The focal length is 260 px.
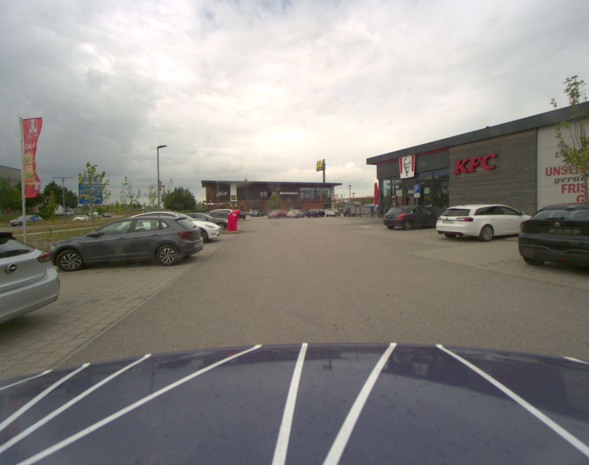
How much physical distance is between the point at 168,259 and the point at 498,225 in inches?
470

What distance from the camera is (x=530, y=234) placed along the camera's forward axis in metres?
5.61

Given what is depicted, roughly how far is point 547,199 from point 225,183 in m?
67.3

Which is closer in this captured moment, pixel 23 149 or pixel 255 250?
pixel 255 250

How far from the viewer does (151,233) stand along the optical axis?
8704 mm

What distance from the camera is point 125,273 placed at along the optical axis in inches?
303

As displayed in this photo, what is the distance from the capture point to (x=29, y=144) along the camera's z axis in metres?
13.5

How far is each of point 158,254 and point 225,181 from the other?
65.2m

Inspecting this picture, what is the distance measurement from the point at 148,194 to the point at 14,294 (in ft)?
93.4

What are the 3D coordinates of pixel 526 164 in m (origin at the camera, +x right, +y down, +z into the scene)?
(12.97, -3.82, 13.83)

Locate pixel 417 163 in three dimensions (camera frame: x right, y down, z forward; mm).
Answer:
(10424, -5847, 21311)

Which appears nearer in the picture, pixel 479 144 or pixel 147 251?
pixel 147 251

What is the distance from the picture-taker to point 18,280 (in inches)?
142

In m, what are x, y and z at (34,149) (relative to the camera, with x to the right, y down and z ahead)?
(-12.69, -4.12, 13.08)

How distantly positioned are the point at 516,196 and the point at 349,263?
13349 millimetres

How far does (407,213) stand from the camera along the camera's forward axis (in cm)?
1529

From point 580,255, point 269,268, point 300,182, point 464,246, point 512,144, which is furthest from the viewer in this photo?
point 300,182

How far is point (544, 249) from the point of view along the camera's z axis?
541 cm

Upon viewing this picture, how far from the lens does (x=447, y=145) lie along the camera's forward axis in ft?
59.5

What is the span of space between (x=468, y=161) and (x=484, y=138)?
1713 mm

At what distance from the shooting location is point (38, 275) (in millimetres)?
3936

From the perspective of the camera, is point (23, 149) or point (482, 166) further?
point (482, 166)

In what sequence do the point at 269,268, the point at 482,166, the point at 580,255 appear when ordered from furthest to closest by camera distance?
the point at 482,166, the point at 269,268, the point at 580,255
